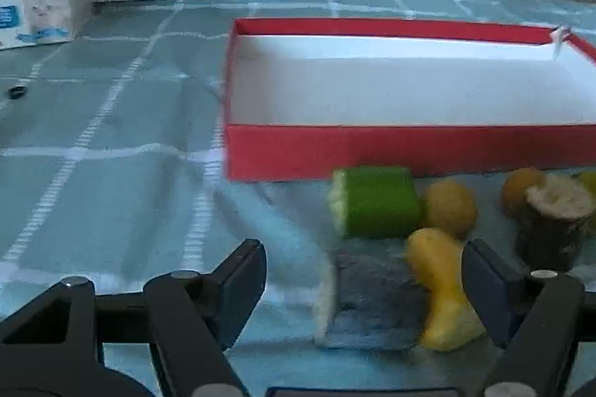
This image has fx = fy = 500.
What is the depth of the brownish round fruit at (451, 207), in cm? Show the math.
True span ≈ 2.7 cm
Endpoints: (422, 196), (477, 217)
Span in pixels = √((477 − 422)² + (217 − 196)²) = 59 px
Depth = focal length × true span / span in pixels = 500 × 2.7 / 59 = 22.9 cm
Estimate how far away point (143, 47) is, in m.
0.418
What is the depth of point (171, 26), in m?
0.473
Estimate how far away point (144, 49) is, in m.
0.414
